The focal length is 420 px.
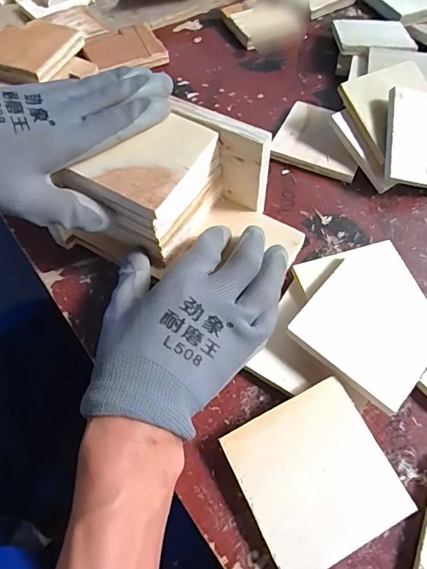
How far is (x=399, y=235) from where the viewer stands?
0.378 m

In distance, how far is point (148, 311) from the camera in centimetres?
27.5

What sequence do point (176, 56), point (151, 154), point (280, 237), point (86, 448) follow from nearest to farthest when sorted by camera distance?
point (86, 448) → point (151, 154) → point (280, 237) → point (176, 56)

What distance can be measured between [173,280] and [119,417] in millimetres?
90

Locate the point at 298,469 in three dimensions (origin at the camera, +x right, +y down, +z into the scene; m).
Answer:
(0.054, 0.117, 0.276)

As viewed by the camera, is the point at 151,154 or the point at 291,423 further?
the point at 151,154

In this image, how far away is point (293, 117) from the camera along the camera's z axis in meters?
0.445

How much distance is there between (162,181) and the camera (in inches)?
11.82

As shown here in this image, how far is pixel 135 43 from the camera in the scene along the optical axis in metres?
0.513

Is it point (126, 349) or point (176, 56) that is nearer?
point (126, 349)

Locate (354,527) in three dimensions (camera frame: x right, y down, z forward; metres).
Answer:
(0.085, 0.145, 0.261)

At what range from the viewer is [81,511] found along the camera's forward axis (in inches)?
9.10

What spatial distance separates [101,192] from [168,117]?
0.085m

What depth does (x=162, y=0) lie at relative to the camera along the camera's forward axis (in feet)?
1.918

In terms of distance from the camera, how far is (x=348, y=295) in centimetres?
32.1

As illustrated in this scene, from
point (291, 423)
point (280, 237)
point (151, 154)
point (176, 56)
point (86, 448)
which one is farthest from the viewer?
point (176, 56)

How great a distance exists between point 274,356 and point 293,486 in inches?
3.33

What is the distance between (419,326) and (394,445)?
3.38 inches

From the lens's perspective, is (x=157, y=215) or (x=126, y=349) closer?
(x=126, y=349)

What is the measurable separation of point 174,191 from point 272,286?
98 millimetres

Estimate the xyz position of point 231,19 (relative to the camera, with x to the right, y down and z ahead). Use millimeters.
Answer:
(25, -359, 547)

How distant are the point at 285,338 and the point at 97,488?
0.512 feet

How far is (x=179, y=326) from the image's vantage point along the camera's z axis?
0.272 m
